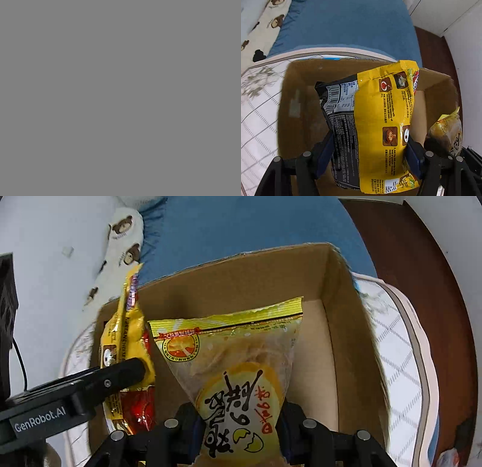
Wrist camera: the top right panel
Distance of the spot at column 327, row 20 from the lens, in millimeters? 677mm
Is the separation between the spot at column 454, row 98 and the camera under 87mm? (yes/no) no
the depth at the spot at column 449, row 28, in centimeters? 121.7cm
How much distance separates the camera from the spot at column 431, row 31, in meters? 1.461m
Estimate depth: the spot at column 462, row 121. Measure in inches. 46.7in
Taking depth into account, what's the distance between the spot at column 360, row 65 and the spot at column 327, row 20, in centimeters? 77.3cm
